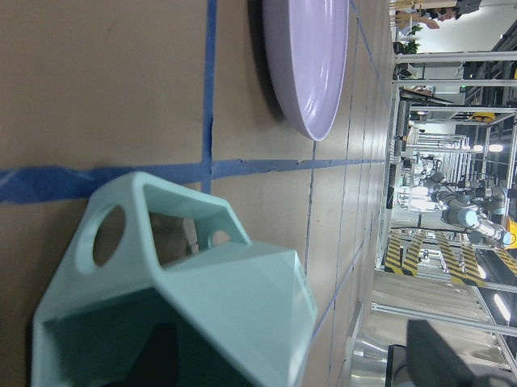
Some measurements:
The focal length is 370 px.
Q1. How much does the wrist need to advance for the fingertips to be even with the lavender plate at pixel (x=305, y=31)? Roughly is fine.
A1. Still 199 millimetres.

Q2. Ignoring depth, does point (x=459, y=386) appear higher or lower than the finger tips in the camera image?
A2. In the camera image, point (x=459, y=386) appears lower than the finger tips.

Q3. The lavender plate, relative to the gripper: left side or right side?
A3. Going by the photo, right.

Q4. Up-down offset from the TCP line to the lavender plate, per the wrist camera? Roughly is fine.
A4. Jog 183 millimetres up.

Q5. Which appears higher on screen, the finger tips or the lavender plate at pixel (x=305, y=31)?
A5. In the image, the lavender plate at pixel (x=305, y=31) appears higher than the finger tips.

